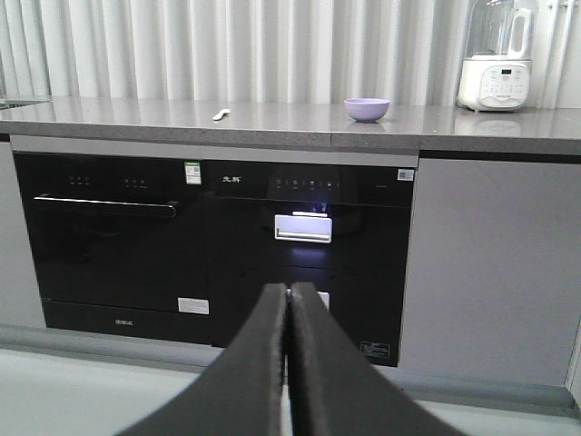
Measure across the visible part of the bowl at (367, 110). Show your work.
Real size ~ 11.2 cm
Opposite edges: (347, 110), (387, 110)
Size in pixels = 387 - 347 = 40 px
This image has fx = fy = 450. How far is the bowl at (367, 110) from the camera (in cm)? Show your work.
Distance = focal length * real size / size in pixels = 450 * 11.2 / 40 = 126.0 cm
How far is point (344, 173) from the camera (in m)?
1.197
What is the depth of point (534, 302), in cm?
122.0
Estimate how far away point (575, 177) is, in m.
1.091
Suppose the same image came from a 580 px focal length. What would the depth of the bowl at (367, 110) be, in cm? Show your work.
Distance = focal length * real size / size in pixels = 580 * 11.2 / 40 = 162.4 cm
